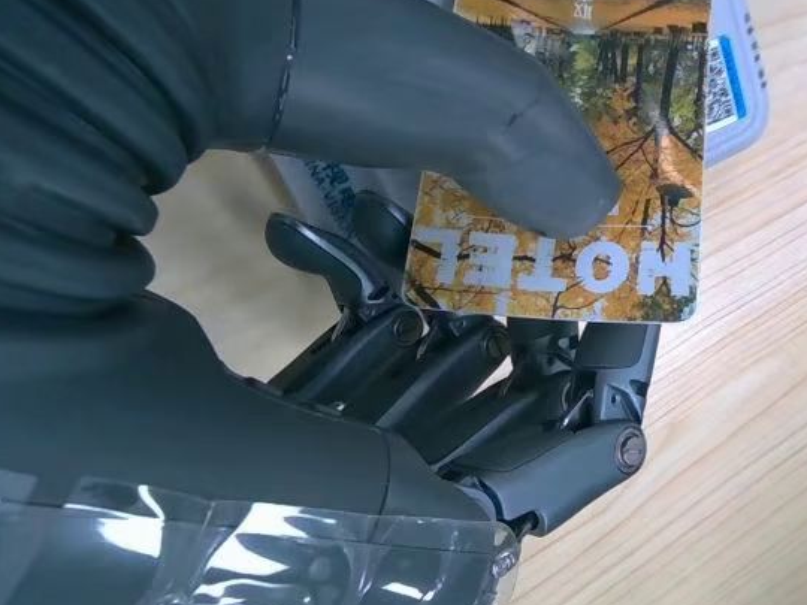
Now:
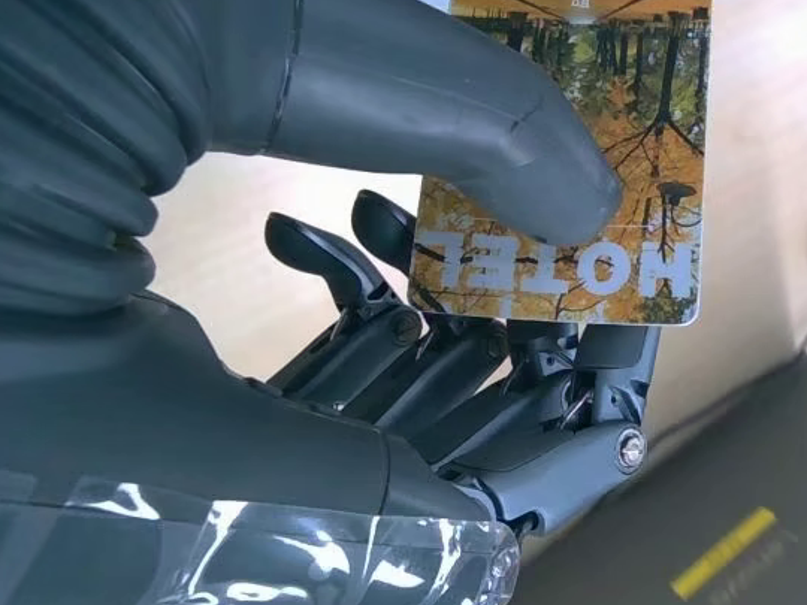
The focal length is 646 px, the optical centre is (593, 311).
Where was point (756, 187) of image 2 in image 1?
out of view
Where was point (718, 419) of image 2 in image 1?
out of view
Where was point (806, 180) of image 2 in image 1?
out of view
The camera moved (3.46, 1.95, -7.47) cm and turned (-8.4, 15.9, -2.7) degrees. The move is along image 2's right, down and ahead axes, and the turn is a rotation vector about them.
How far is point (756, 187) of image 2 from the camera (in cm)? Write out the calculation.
Same point in image 1: out of view, so can't triangulate
Depth by eye ≈ 42.8 cm
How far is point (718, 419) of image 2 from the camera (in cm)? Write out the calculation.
Same point in image 1: out of view, so can't triangulate
Depth by eye ≈ 49.7 cm
